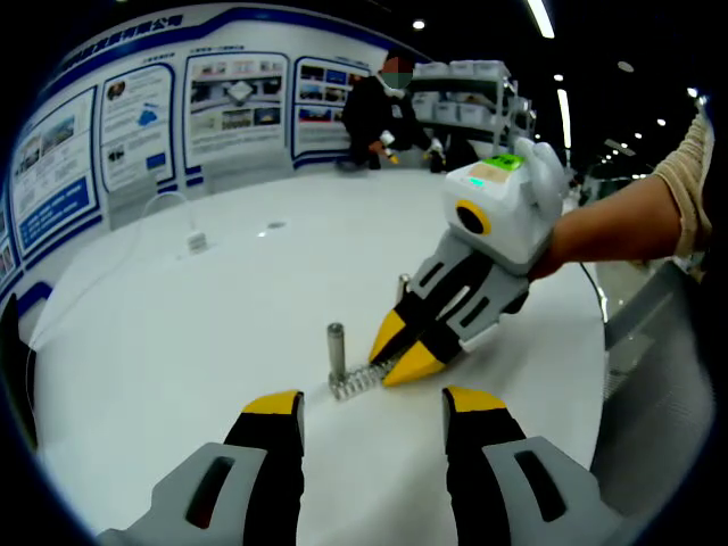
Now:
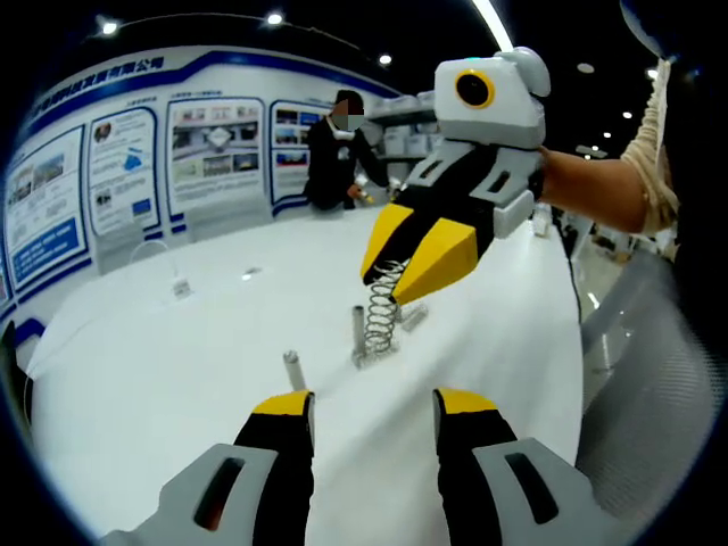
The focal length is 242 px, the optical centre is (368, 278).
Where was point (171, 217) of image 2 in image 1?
[186, 170]
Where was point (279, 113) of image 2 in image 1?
[304, 69]
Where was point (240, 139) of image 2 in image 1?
[262, 93]
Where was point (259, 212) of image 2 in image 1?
[280, 165]
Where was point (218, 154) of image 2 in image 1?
[239, 107]
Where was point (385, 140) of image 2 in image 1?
[413, 104]
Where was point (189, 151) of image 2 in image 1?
[208, 105]
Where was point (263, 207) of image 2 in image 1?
[284, 161]
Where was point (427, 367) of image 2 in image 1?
hidden
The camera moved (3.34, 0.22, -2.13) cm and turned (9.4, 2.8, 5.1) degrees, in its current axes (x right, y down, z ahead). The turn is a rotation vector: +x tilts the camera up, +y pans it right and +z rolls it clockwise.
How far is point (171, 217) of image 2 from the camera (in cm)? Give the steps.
In image 1: (186, 170)
Lens distortion: too large to triangulate
Estimated depth ≈ 144.3 cm
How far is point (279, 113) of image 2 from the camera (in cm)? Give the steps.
In image 1: (304, 69)
Lens distortion: too large to triangulate
Estimated depth ≈ 185.0 cm
